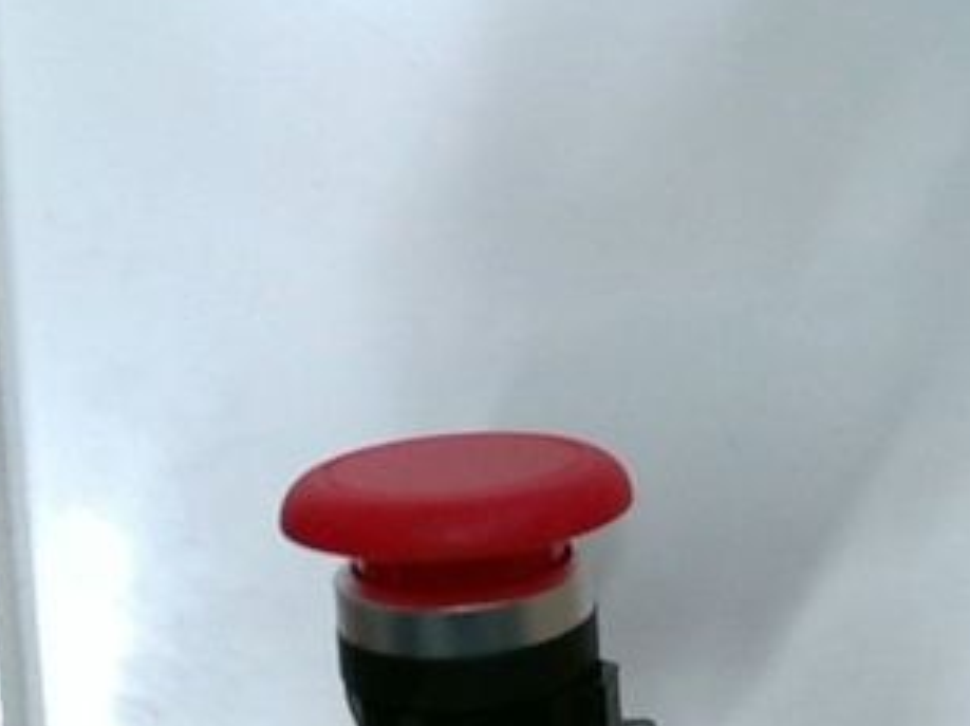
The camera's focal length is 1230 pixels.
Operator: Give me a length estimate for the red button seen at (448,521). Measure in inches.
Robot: 1.5 inches
